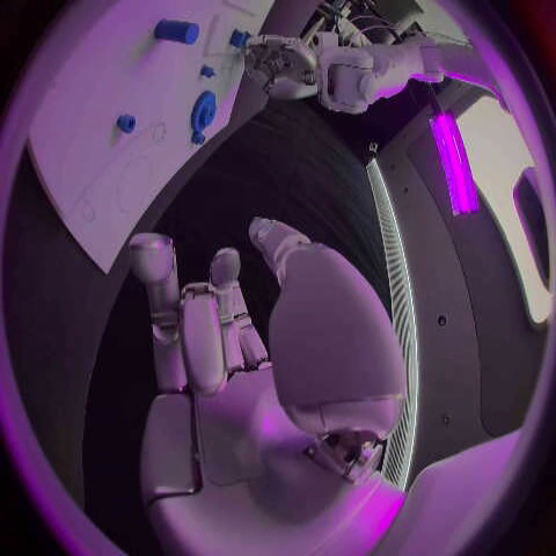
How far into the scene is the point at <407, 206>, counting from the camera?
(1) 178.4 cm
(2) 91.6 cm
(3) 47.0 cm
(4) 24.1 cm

1

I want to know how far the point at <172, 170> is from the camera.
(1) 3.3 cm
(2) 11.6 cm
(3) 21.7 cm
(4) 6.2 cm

3

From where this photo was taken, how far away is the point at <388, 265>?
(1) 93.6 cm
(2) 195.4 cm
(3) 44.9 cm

2

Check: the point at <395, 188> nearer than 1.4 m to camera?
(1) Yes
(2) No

2

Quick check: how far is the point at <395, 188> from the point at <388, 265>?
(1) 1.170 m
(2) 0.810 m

1

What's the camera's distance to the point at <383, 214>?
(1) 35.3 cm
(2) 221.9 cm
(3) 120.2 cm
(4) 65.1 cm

2

